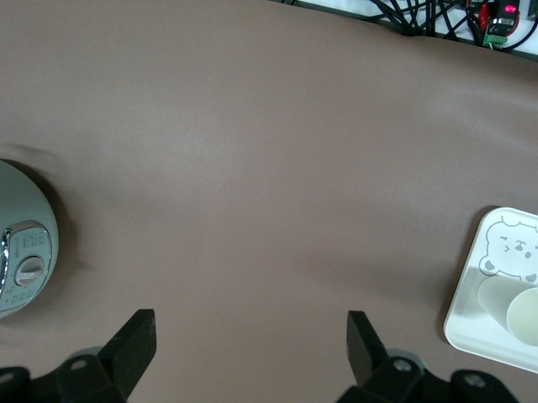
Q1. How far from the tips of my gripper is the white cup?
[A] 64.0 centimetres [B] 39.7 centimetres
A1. B

